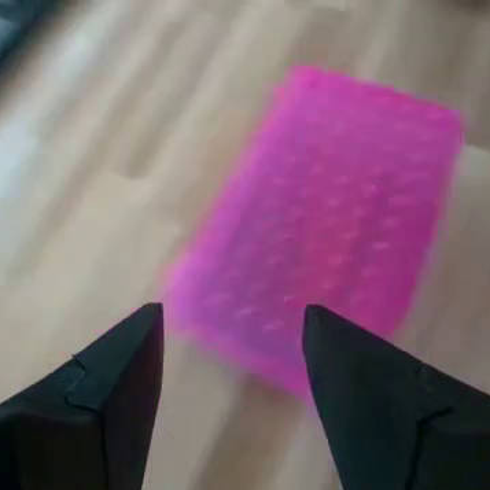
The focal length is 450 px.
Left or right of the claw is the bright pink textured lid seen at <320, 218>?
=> right
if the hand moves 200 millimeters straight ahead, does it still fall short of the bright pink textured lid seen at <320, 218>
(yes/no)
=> no
